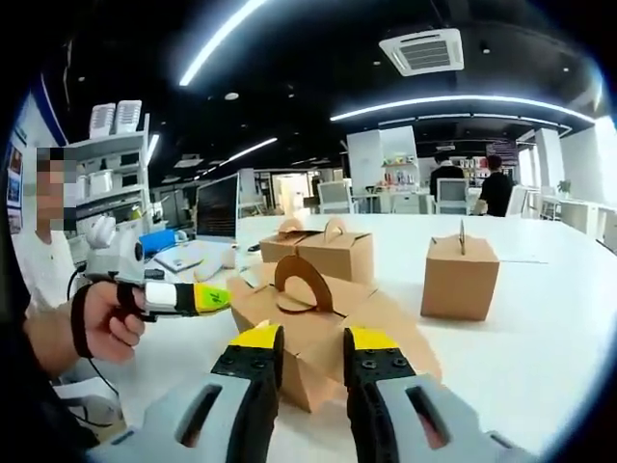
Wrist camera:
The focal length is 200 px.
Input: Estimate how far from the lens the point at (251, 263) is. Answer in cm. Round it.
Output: 51 cm.
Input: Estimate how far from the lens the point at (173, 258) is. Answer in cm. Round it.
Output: 60 cm.
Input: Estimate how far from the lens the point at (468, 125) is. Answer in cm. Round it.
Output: 355 cm.
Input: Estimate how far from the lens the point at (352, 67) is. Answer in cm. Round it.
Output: 206 cm.
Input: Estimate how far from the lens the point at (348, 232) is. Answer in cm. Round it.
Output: 36 cm.
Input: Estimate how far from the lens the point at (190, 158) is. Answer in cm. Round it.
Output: 430 cm.
